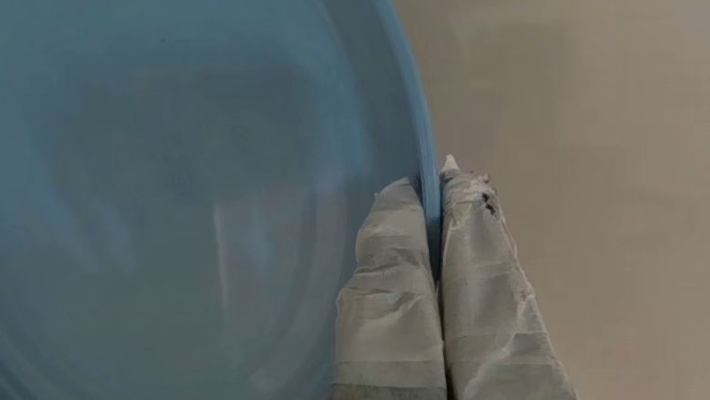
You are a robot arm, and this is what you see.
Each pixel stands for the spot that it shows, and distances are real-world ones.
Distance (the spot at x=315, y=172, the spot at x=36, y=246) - 10cm
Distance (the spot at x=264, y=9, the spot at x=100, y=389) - 13cm
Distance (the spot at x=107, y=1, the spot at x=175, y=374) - 11cm
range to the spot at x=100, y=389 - 19cm
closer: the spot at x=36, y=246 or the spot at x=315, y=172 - the spot at x=315, y=172
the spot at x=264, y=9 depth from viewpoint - 16cm
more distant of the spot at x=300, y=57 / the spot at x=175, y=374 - the spot at x=175, y=374
